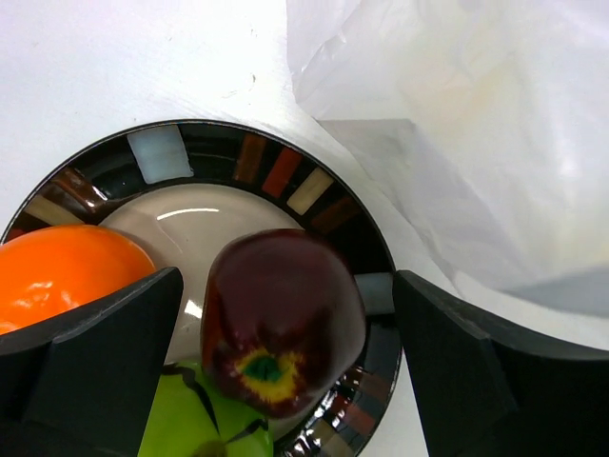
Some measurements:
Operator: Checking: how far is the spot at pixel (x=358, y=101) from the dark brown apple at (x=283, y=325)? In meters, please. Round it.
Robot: Between the spot at pixel (x=358, y=101) and the dark brown apple at (x=283, y=325), the distance is 0.15 meters.
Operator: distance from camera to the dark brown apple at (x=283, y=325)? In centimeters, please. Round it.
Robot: Along the camera's viewing axis, the dark brown apple at (x=283, y=325) is 13 centimeters out.
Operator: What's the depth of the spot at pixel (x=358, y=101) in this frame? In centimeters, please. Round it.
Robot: The spot at pixel (x=358, y=101) sits 22 centimeters from the camera.
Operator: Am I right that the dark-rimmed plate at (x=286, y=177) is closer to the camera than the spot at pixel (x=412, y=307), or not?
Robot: no
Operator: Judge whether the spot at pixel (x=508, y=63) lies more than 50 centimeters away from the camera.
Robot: no
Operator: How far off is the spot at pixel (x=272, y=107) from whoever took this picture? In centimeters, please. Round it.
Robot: The spot at pixel (x=272, y=107) has a depth from the camera of 22 centimeters.
